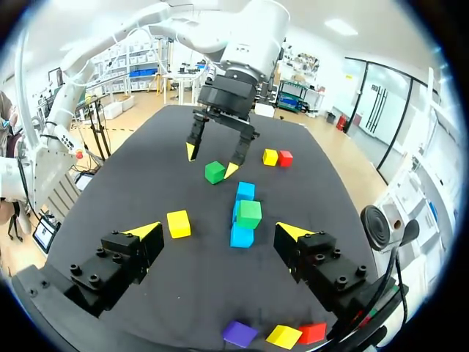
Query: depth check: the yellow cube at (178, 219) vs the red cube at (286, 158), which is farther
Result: The red cube
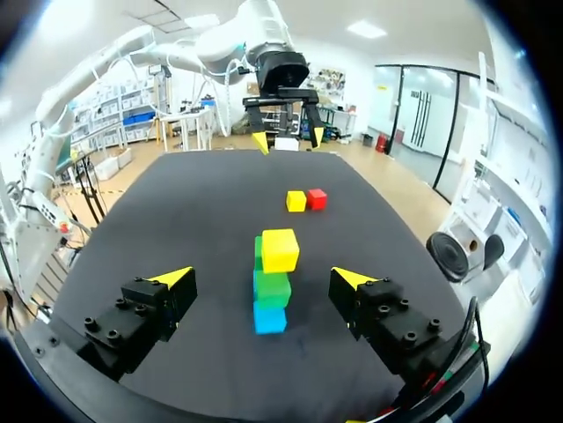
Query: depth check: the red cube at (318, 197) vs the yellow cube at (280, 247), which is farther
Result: The red cube
